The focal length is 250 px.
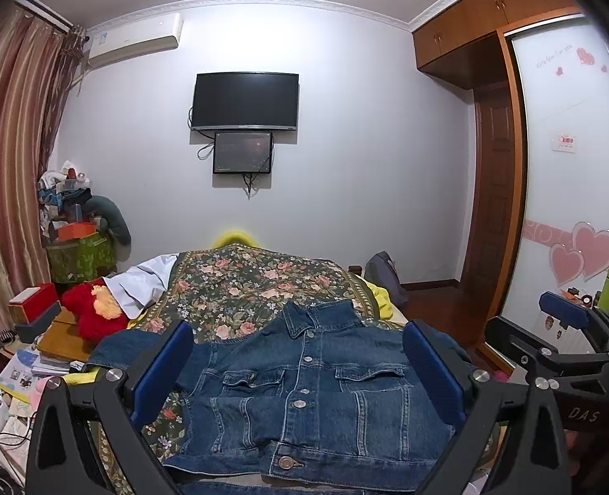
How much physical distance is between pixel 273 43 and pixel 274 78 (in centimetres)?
36.8

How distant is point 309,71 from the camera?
5.207ft

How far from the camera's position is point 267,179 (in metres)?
1.761

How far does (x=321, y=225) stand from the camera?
192.7 centimetres

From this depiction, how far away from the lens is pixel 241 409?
0.305m

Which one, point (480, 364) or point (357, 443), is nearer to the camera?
point (357, 443)

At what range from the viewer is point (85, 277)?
47.81 inches

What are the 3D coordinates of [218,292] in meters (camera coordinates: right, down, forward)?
(-0.306, 0.162, 0.857)

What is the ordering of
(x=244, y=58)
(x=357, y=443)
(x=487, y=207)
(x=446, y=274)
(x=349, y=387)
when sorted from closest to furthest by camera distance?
1. (x=357, y=443)
2. (x=349, y=387)
3. (x=244, y=58)
4. (x=487, y=207)
5. (x=446, y=274)

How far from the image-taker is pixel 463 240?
221.3 centimetres

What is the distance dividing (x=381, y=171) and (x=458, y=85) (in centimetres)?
139.3

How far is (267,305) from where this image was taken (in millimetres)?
695

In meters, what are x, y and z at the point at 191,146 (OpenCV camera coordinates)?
(-0.812, -0.729, 1.590)

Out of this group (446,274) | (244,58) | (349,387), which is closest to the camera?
(349,387)

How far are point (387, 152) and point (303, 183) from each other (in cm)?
75.1

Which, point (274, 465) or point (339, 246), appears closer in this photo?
point (274, 465)

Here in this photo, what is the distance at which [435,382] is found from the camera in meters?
0.078

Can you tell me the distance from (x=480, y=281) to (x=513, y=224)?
1.135 meters

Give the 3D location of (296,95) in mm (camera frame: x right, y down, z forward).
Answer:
(-53, -1081, 1572)

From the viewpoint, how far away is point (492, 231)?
184.3 cm

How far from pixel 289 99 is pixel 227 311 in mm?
1522

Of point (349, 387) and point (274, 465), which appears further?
point (349, 387)

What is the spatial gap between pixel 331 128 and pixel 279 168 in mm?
495
